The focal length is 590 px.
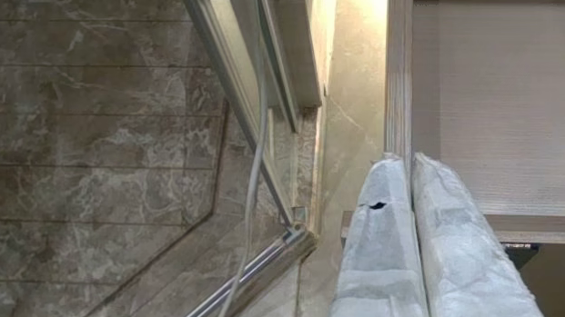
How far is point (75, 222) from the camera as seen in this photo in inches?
29.58

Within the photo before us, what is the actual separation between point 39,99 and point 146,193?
0.694 feet

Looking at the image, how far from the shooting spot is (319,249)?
73.6cm

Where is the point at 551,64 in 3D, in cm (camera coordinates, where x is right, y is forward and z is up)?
(24.1, 51.7, 8.6)

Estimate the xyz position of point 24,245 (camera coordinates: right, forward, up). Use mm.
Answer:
(-314, 743, -108)

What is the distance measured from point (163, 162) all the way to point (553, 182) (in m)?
0.491

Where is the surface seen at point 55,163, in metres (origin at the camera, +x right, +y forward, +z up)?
(-0.292, 0.792, -0.010)

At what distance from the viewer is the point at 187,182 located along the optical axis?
0.768 m

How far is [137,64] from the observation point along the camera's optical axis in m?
0.851

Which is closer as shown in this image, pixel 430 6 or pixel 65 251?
pixel 430 6

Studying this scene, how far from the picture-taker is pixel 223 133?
79.9cm

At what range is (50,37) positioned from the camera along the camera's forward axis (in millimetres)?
883

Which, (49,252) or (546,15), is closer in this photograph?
(546,15)

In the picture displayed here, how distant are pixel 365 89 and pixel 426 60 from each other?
0.974 ft

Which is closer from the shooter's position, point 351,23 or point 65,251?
point 65,251

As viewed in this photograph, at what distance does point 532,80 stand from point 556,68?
0.026 metres

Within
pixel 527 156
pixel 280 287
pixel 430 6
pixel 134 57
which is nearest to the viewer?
pixel 527 156

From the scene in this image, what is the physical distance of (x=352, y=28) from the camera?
87.7cm

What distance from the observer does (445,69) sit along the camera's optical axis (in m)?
0.529

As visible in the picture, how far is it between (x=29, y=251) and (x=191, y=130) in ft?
0.803

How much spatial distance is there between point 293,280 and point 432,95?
313 mm

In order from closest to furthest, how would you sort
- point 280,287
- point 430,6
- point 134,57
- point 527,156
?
point 527,156, point 430,6, point 280,287, point 134,57

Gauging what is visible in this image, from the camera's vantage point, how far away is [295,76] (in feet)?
2.313
